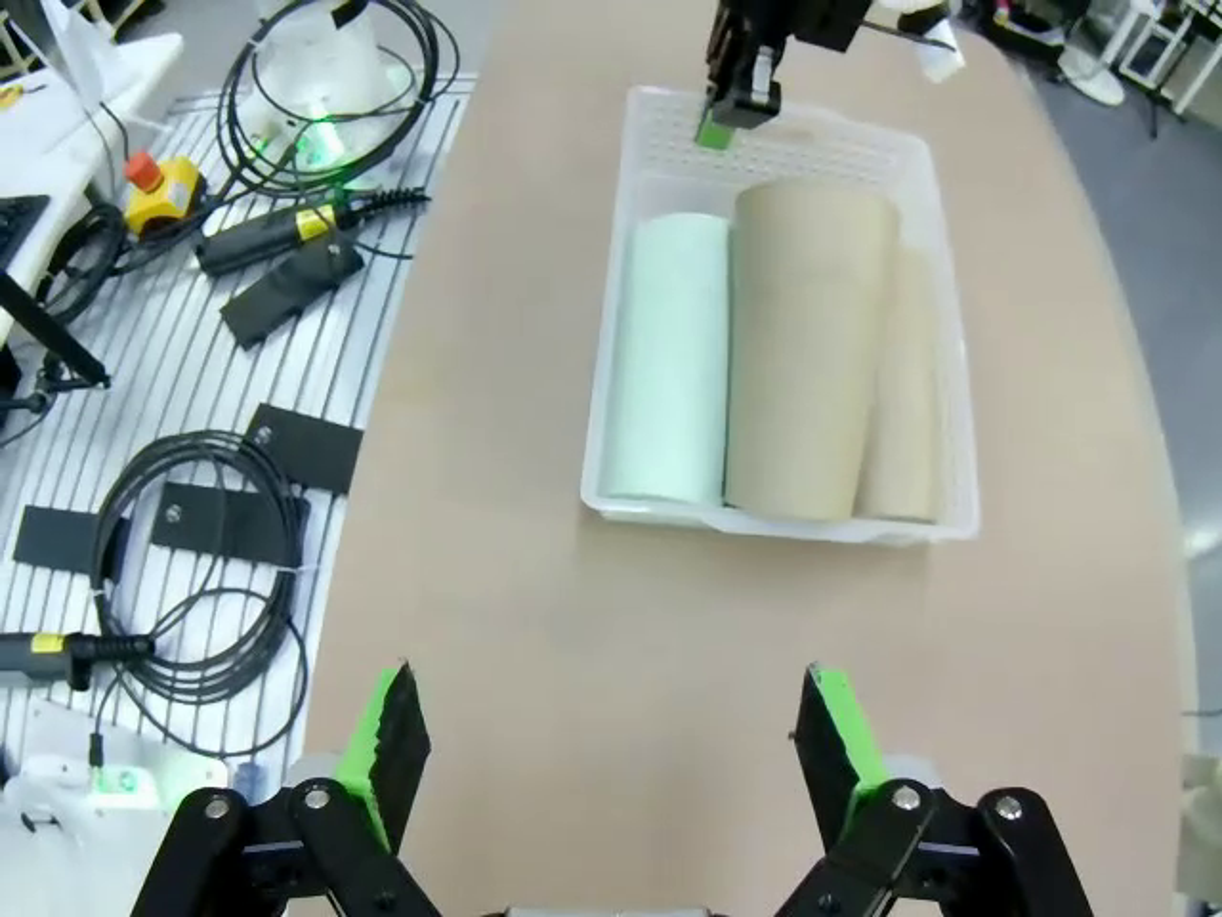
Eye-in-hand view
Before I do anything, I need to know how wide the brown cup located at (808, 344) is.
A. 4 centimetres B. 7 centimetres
B. 7 centimetres
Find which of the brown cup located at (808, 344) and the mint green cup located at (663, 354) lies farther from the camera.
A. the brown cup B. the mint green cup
B. the mint green cup
